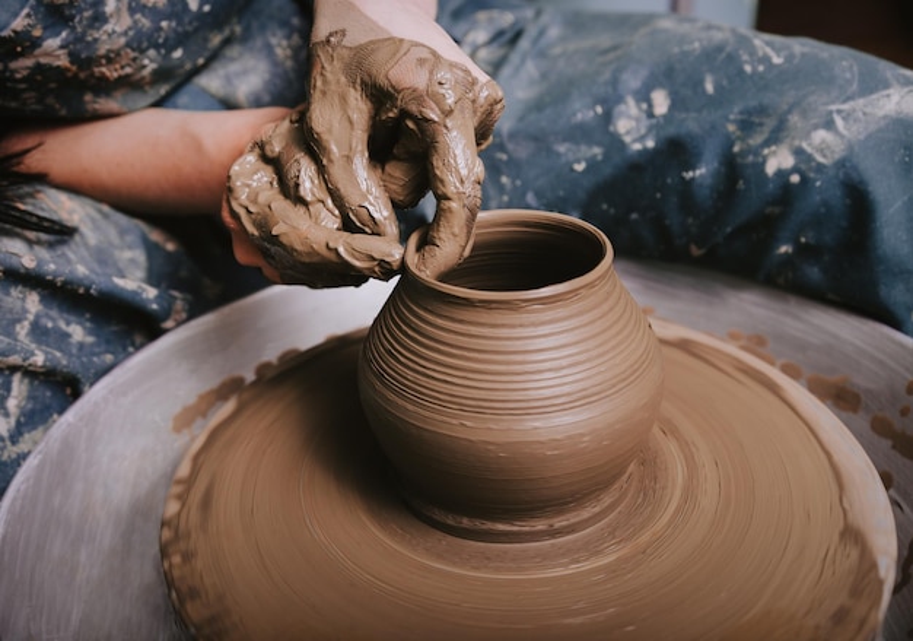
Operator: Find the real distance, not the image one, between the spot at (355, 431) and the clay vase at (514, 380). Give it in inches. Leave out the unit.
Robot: 5.4
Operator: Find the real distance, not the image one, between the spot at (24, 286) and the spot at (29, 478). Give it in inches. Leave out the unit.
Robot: 4.8
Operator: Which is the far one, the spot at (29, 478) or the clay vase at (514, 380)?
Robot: spot at (29, 478)
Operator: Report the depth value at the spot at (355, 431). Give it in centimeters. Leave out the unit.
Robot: 63.9
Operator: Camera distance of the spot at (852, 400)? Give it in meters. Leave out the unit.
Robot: 0.696
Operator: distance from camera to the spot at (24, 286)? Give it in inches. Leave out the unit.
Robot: 27.1
